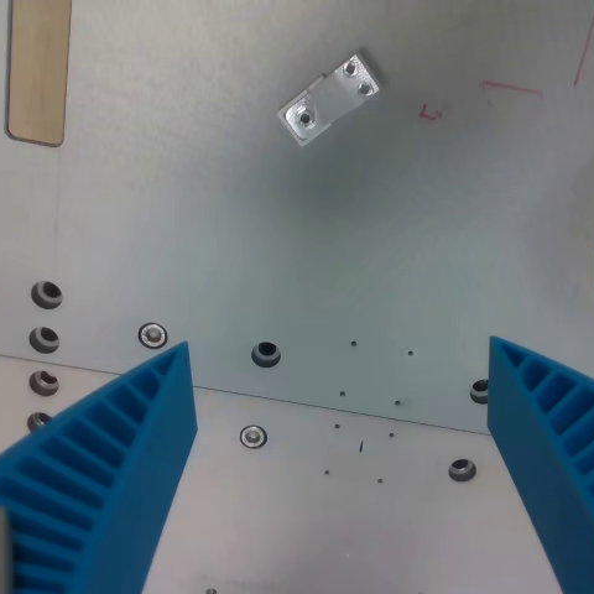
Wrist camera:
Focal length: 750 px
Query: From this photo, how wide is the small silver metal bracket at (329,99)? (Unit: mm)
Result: 22
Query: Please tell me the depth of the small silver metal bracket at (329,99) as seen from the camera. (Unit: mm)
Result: 386
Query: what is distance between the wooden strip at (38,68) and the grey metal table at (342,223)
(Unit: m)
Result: 0.182
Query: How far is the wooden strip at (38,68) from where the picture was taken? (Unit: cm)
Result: 40.1
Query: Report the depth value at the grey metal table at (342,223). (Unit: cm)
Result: 43.6
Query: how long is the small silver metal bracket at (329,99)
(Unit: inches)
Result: 2.1
